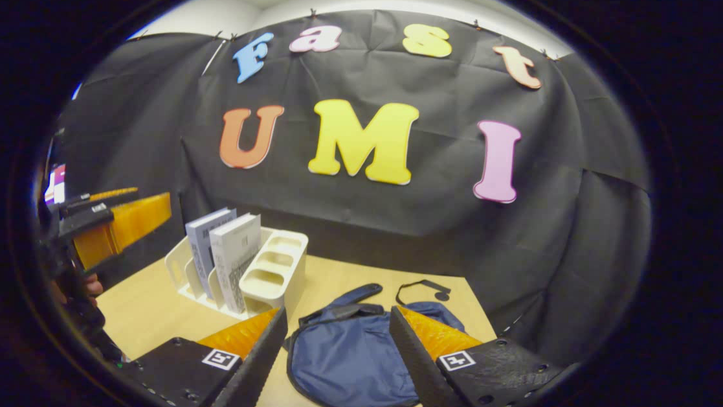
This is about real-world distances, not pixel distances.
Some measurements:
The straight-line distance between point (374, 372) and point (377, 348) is 7 cm.
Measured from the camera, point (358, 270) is 74 cm away.
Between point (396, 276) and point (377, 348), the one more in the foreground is point (377, 348).
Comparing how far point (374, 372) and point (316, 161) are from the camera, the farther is point (316, 161).
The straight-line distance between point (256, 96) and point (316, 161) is 44 cm.
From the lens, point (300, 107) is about 68 cm away.
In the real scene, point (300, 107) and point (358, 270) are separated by 73 cm, point to point.
